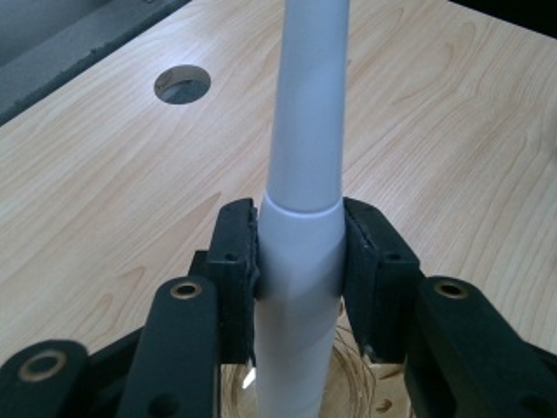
> Looking at this photo, would you say point (395, 307) is nearer to the camera than point (483, 183)?
yes
> How much distance separates the camera from point (33, 272)? [cm]
It's roughly 23.4 cm from the lens.
> does the camera sit more than 10 cm from point (543, 75)
yes
> Which is closest to the camera between point (448, 305) and point (211, 28)?
It's point (448, 305).
> i need the depth for point (169, 225)
[cm]
About 25.3 cm from the camera.
> Estimate the real-world distance between point (543, 75) and point (395, 307). [cm]
Straight line: 34.7 cm.
> Give me the direct distance from point (483, 183) to point (448, 305). [cm]
Best guess: 23.5 cm.
> What's the straight distance from point (211, 28) over to point (33, 272)? [cm]
About 26.8 cm, straight-line.
